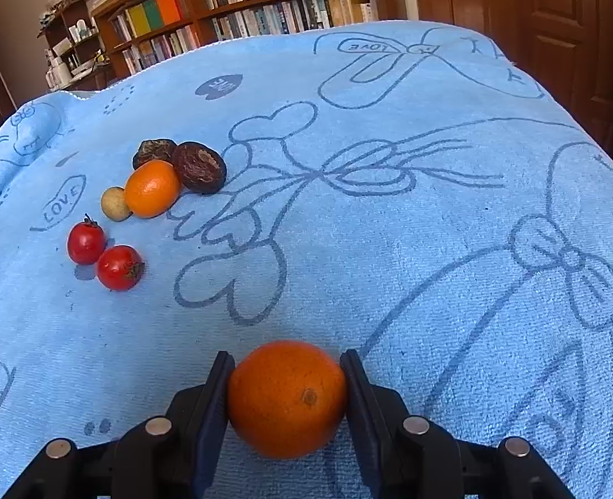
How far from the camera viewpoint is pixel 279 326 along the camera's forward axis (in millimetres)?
145

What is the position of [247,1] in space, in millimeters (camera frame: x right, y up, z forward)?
(-209, 957, 1067)

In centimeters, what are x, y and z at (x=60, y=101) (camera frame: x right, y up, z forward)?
(-43.7, 27.8, 46.8)

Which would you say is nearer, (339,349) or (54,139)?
(339,349)

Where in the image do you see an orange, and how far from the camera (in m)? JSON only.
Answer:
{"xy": [288, 399], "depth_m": 0.091}

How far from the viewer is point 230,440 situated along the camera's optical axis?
0.369 ft

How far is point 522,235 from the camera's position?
0.154m

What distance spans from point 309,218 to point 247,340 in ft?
0.252

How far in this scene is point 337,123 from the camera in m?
0.257

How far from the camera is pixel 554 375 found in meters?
0.103

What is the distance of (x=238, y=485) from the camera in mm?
99

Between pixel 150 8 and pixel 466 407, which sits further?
pixel 150 8

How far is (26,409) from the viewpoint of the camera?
0.413 ft

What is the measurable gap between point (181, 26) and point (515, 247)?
5.734 feet

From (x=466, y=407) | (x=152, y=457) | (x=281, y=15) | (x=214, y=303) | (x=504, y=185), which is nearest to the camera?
(x=152, y=457)

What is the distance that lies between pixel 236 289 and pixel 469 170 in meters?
0.156

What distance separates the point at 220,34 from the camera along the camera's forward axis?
1.289m

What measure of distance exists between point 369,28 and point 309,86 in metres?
0.209
